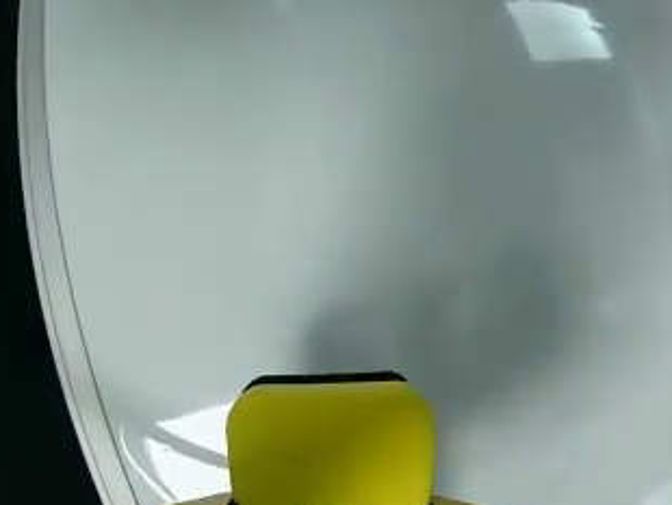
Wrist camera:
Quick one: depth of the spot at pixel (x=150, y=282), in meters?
0.168 m
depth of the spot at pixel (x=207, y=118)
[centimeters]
17.6 cm
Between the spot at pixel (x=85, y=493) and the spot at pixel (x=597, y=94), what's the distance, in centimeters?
29.2 cm
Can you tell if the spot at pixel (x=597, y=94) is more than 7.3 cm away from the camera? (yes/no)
Yes
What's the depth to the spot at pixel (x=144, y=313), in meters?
0.166 m
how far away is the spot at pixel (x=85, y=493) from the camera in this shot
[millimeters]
158 mm
